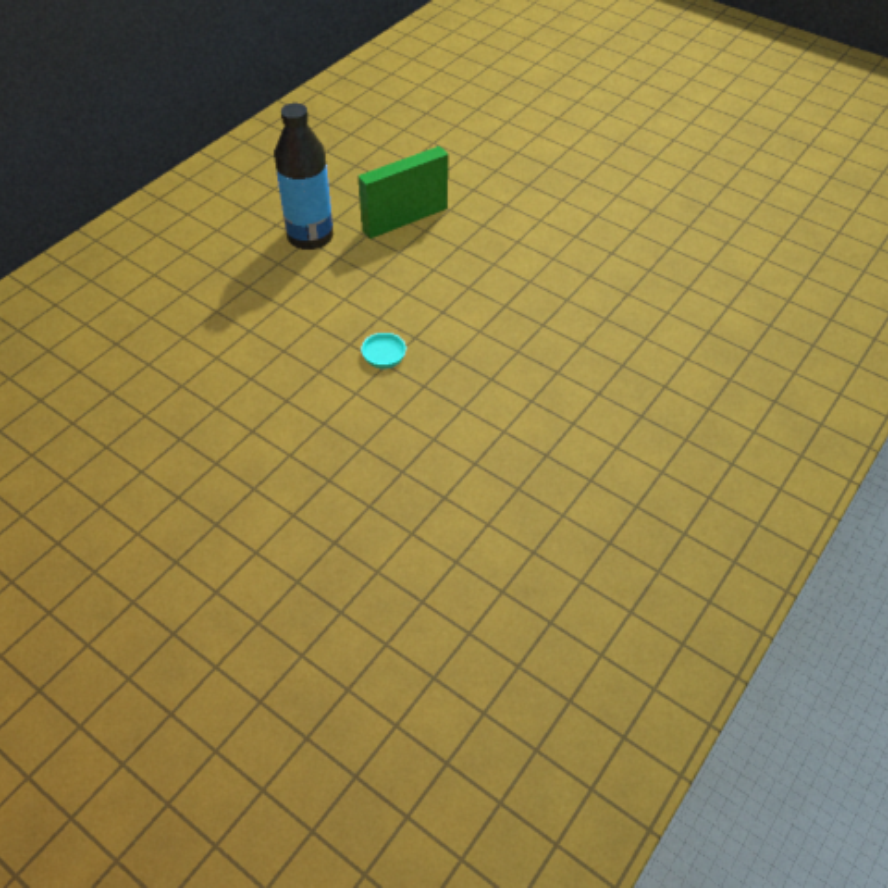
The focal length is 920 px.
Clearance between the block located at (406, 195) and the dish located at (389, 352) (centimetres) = 18
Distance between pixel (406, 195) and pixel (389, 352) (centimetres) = 24
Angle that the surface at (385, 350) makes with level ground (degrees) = 1
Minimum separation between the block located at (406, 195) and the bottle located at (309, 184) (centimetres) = 4
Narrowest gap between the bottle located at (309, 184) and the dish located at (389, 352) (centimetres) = 18
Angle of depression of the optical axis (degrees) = 52
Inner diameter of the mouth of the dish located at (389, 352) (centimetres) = 5
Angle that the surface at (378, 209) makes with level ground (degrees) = 89
